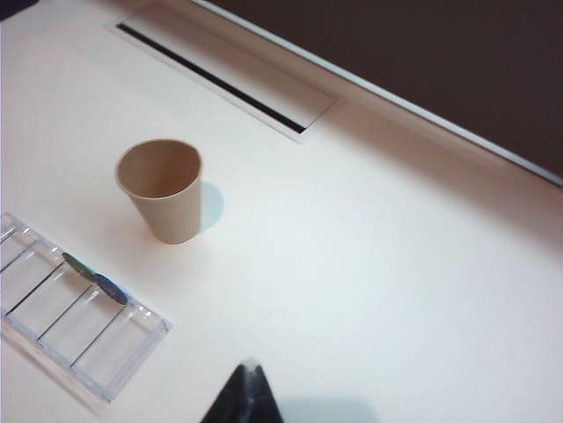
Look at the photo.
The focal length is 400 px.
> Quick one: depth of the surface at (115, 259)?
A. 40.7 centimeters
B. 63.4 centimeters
A.
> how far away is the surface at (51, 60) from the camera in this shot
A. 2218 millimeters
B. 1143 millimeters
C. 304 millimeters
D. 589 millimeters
D.
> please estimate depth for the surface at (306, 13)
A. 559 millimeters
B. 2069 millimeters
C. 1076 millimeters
A.
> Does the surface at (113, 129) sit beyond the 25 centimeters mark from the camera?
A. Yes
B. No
A.
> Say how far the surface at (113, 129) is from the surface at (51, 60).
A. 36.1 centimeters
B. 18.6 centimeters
B.
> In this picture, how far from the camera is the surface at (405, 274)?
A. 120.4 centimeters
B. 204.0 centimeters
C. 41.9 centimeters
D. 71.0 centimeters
C.
